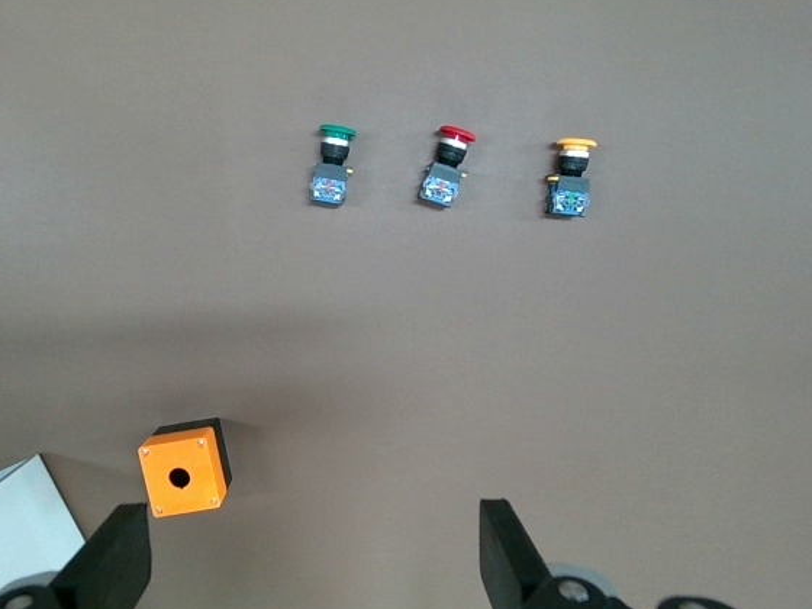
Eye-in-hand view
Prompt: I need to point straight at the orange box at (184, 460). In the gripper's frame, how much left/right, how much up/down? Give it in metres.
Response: The gripper should go 0.155m left and 0.143m down.

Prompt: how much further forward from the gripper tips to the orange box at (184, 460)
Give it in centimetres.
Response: The orange box at (184, 460) is 39.4cm ahead.

